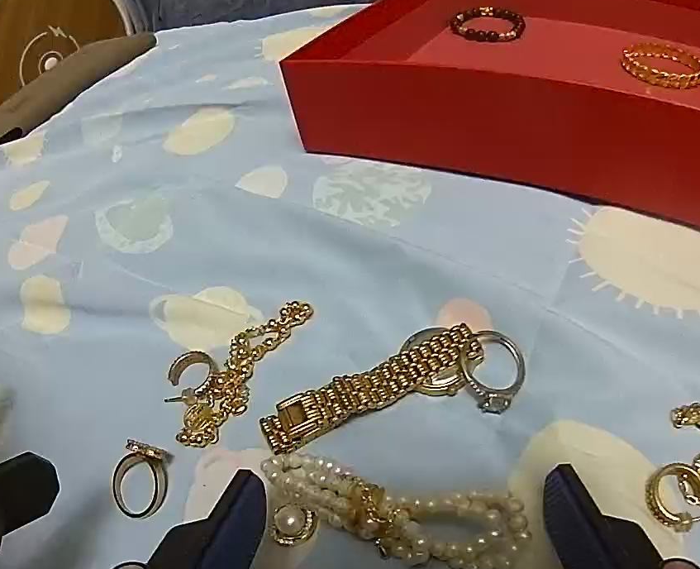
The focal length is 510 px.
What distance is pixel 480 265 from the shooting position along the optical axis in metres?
0.171

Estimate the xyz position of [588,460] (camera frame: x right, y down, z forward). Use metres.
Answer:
(0.062, 0.045, 0.116)

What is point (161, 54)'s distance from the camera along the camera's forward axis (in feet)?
1.367

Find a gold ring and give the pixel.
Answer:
(142,482)

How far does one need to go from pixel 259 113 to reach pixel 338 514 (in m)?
0.237

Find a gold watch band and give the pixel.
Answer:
(368,398)

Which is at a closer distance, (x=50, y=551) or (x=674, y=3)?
(x=50, y=551)

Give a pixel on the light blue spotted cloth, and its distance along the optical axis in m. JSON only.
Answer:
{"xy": [87, 232], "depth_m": 0.239}

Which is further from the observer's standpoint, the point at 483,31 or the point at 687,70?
the point at 483,31

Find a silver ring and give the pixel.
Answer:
(496,373)

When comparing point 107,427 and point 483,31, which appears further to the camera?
point 483,31

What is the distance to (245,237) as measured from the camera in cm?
20.3

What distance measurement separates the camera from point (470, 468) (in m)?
0.123

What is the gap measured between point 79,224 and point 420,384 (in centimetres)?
20.7

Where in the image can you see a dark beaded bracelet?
(488, 26)

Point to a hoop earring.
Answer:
[190,373]

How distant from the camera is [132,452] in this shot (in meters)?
0.146

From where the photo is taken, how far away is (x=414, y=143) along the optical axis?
0.691 feet

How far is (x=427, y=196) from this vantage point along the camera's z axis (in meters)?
0.203

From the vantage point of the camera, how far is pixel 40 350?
0.187 meters

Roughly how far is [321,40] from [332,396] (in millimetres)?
177

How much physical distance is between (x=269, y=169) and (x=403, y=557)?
18.6 cm

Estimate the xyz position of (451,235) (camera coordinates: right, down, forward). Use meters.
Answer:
(0.037, -0.018, 0.185)
